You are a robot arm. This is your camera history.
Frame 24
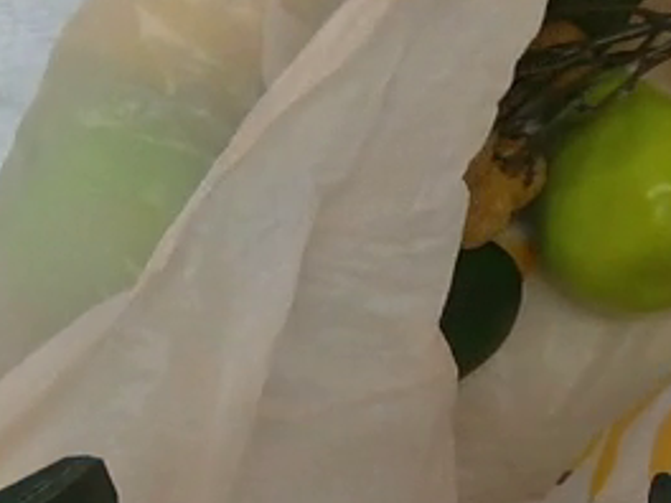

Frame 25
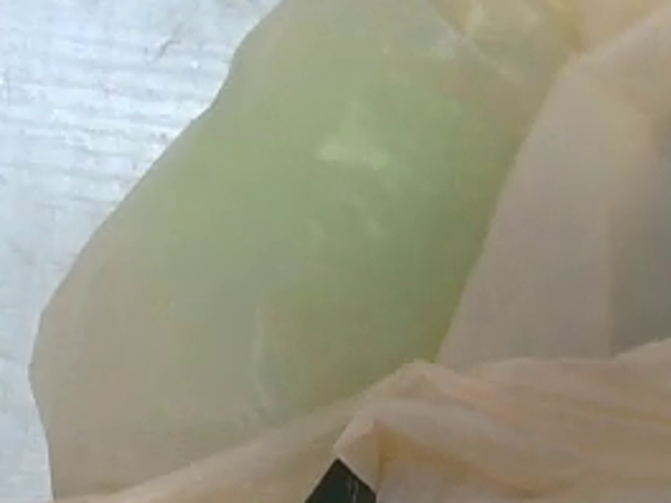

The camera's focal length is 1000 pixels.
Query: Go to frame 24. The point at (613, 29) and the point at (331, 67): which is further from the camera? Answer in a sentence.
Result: Between the point at (613, 29) and the point at (331, 67), the one lying at greater depth is the point at (613, 29).
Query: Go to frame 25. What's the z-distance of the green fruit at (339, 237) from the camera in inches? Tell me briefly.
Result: The green fruit at (339, 237) sits 9.4 inches from the camera.
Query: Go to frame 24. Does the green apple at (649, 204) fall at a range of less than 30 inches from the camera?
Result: Yes.
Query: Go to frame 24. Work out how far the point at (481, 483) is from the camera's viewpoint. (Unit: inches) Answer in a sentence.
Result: In camera coordinates, the point at (481, 483) has a depth of 13.8 inches.
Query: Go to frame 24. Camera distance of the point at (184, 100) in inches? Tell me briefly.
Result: The point at (184, 100) is at a depth of 13.3 inches.
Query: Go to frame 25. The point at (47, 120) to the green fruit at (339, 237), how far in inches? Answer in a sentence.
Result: As the crow flies, the point at (47, 120) to the green fruit at (339, 237) is 2.9 inches.
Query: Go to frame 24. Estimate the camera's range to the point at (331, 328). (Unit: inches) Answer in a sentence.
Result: The camera is separated from the point at (331, 328) by 8.1 inches.
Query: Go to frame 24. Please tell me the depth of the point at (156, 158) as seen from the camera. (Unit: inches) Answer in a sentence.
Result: The estimated depth of the point at (156, 158) from the camera is 13.4 inches.
